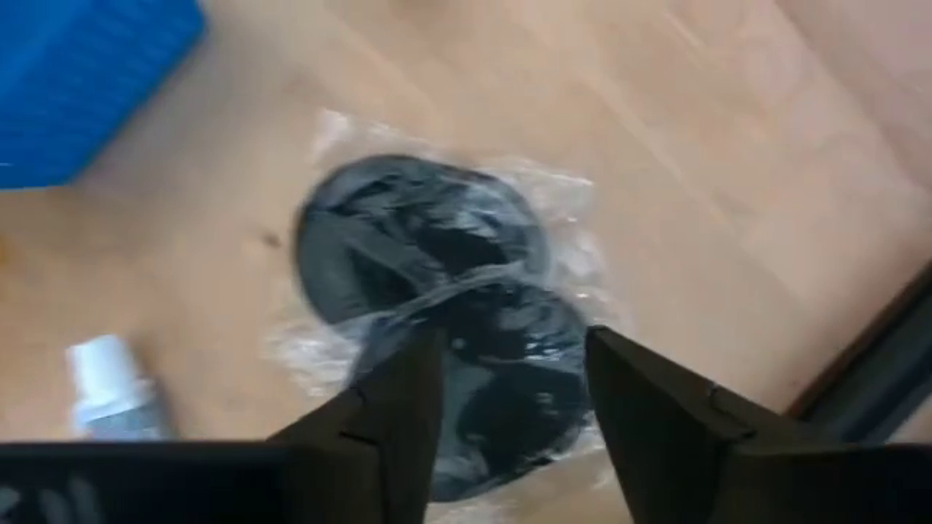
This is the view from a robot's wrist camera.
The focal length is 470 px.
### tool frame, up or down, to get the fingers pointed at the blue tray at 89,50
up

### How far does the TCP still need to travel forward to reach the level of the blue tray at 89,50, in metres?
0.062 m

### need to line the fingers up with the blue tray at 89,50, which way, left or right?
left

